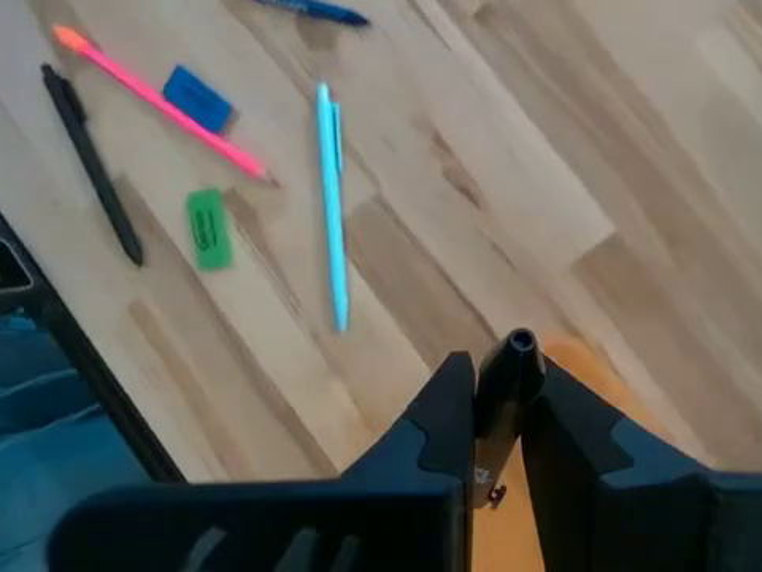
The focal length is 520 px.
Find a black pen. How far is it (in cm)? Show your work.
Pixel: (59, 88)
Edge pixels: (49, 65), (142, 261)
Size in the image = sqrt((142 - 49)**2 + (261 - 65)**2) = 217 px
Real size ~ 14.3 cm
Depth = focal length * real size / size in the image = 520 * 14.3 / 217 = 34.3 cm
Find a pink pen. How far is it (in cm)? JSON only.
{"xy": [67, 34], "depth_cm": 32.6}
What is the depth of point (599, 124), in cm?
27.9
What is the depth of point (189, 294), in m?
0.33
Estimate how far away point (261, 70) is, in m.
0.31
